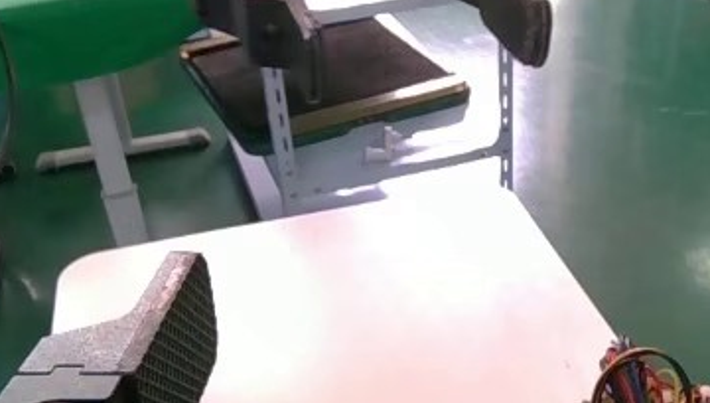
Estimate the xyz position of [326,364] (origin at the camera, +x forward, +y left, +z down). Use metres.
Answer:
(0.922, 0.028, 0.174)

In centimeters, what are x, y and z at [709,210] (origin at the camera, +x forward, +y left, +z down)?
(217.6, -92.9, 2.3)

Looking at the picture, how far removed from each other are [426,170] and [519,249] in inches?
29.20

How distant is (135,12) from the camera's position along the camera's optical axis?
57.20 inches

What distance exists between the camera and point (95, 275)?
110.0cm

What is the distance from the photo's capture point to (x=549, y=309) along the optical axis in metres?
0.96

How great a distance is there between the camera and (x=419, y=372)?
896 millimetres

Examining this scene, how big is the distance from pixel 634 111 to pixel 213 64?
1399mm

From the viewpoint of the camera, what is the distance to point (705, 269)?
6.496 ft

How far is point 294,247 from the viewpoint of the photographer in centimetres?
111.3

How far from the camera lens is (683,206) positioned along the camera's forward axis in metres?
2.21

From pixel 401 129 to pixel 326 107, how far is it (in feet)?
0.55

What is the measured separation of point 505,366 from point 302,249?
1.080 feet

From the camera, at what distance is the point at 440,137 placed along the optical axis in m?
1.85

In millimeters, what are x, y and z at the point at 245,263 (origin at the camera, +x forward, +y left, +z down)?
(1093, 134, 78)

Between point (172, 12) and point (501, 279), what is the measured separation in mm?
764

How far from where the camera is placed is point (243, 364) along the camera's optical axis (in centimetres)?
93.4

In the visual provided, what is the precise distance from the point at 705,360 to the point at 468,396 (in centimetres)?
108.2
